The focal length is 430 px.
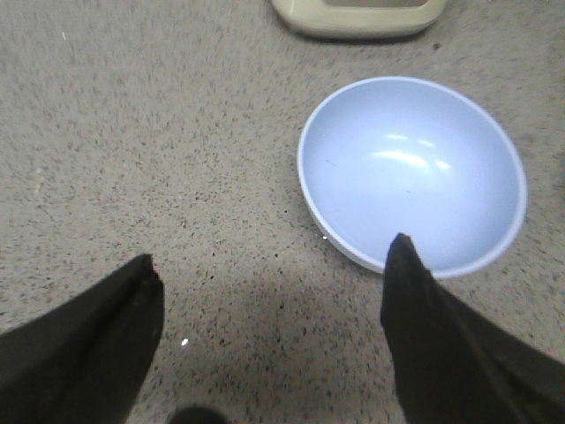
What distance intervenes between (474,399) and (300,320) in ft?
0.651

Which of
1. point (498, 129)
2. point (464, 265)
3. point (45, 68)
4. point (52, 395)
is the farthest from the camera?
point (45, 68)

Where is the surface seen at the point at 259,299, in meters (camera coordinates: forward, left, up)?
(0.271, 0.014, -0.067)

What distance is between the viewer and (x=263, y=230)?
0.292 metres

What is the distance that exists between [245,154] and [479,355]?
0.257 metres

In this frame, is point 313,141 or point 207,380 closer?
point 207,380

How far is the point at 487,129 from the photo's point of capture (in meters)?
0.275

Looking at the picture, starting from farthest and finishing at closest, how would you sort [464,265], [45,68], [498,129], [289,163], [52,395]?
[45,68]
[289,163]
[498,129]
[464,265]
[52,395]

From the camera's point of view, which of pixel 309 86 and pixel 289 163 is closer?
pixel 289 163

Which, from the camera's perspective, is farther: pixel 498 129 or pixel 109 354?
pixel 498 129

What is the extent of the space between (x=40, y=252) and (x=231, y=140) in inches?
5.76

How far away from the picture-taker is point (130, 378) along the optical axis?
0.092 metres

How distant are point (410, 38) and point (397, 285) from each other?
327 millimetres

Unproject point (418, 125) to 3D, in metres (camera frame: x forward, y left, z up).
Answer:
(0.302, -0.094, 0.046)

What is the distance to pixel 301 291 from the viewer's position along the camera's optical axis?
0.275 meters

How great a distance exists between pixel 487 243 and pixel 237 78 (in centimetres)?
22.0

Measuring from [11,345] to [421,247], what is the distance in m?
0.252

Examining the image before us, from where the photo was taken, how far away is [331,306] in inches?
10.70

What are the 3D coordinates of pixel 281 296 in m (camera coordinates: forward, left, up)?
(0.273, 0.001, -0.065)

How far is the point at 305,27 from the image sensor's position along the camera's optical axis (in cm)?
35.1

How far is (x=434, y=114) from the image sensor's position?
29.4 centimetres

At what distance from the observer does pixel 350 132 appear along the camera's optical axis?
0.298 metres

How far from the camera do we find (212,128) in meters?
0.326
